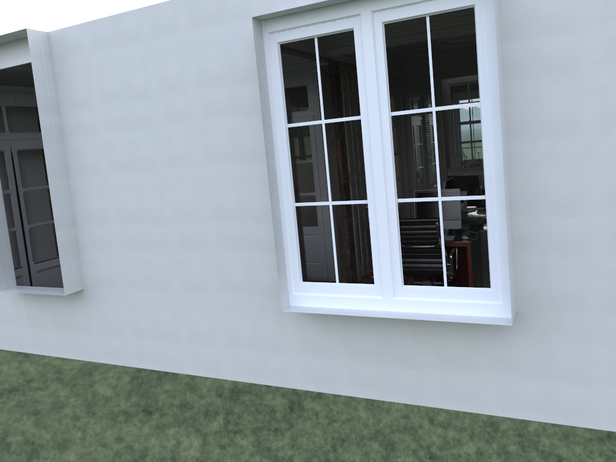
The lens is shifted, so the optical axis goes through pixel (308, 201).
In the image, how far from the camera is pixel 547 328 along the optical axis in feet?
10.5

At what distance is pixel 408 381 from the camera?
3.63 m

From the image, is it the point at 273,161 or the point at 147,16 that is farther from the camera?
the point at 147,16

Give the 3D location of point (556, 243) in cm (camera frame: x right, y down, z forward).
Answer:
(145, 25, 311)

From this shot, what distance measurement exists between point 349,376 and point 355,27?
7.85 ft

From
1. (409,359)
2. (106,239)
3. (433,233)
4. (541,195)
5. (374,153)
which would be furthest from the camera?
(433,233)

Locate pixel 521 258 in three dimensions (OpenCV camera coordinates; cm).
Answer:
(128, 34, 321)

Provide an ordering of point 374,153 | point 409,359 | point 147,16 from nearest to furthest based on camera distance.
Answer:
point 374,153 < point 409,359 < point 147,16

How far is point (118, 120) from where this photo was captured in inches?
175

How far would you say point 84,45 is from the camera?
4.50 meters

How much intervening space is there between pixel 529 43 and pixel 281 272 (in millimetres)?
2118

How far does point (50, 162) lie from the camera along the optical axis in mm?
4648

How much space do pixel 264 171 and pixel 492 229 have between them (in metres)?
1.65

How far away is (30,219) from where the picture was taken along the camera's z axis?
6.64 metres

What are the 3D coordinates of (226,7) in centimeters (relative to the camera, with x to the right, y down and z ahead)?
(-59, -140, 386)

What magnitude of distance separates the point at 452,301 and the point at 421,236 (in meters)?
1.85

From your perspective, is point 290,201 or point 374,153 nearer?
point 374,153

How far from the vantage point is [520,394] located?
3318 mm

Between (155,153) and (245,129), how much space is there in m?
0.89

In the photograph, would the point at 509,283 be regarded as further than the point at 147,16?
No

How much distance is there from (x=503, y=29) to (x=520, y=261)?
4.50 feet

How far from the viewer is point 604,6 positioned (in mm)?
2849

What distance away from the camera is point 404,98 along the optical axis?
8.88 meters
